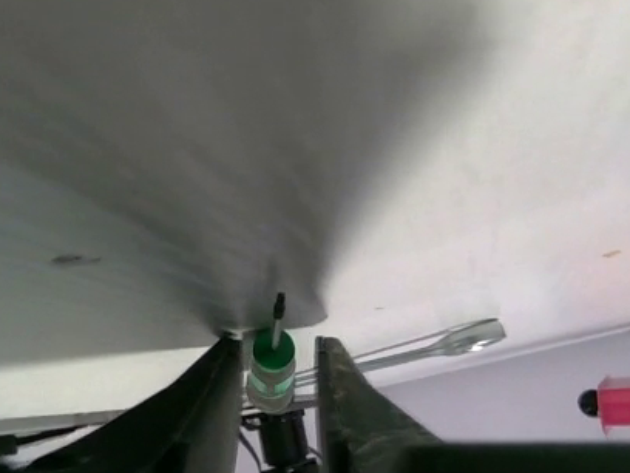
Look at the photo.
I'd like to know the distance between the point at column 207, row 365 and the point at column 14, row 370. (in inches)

2.0 in.

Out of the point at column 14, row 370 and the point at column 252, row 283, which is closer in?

The point at column 252, row 283.

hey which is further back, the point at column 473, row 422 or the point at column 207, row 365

The point at column 473, row 422.

